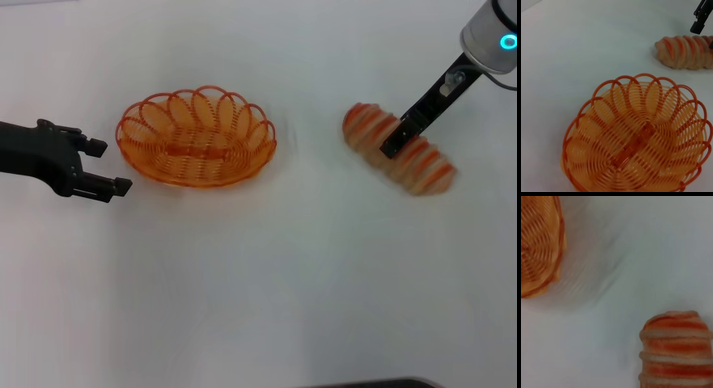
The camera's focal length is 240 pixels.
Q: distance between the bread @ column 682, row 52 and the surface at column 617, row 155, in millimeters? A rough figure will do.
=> 201 mm
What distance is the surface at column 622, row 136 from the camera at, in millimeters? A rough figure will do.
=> 280 mm
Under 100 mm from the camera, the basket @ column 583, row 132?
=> no
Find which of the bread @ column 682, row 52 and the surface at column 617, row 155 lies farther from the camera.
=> the bread @ column 682, row 52
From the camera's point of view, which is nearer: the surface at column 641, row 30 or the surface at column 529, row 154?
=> the surface at column 529, row 154
